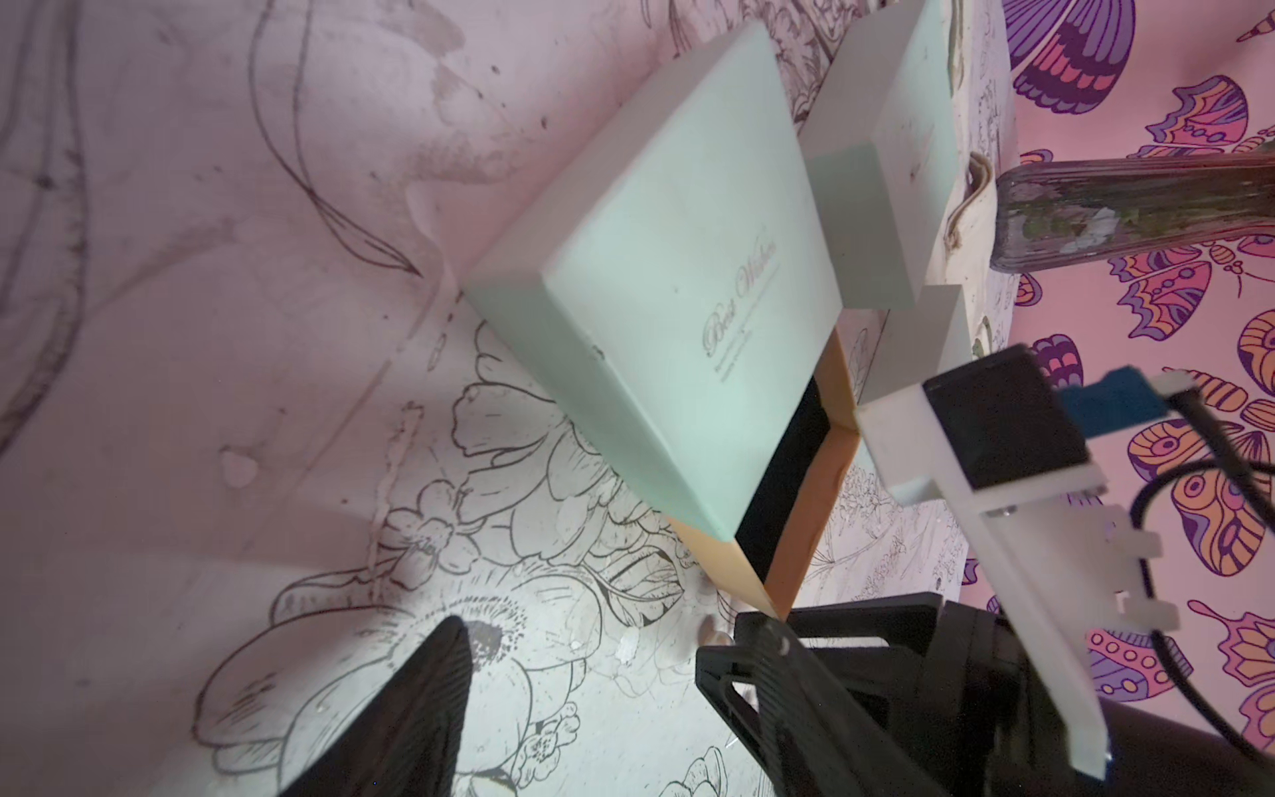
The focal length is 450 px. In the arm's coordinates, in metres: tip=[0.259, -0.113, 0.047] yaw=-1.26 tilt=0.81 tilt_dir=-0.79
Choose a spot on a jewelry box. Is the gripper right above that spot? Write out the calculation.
Jewelry box: at (655, 276)
Going straight down, the gripper lands at: (515, 570)
Error right in the picture ≈ 0.014 m
Error up in the picture ≈ 0.072 m
Picture right, in the arm's axes = (cos(yaw), sin(yaw)) = (cos(-1.26), sin(-1.26)) = (0.306, -0.952)
Picture up, in the arm's axes = (-sin(yaw), cos(yaw)) = (0.952, 0.306)
Move = error right * picture right + error up * picture up = 0.014 * (0.306, -0.952) + 0.072 * (0.952, 0.306) = (0.073, 0.009) m
New position = tip + move = (0.259, -0.113) + (0.073, 0.009) = (0.332, -0.104) m
Length of the move = sqrt(0.073^2 + 0.009^2) = 0.074 m
Lined up (within 0.02 m)? 0.074 >= 0.02, so no
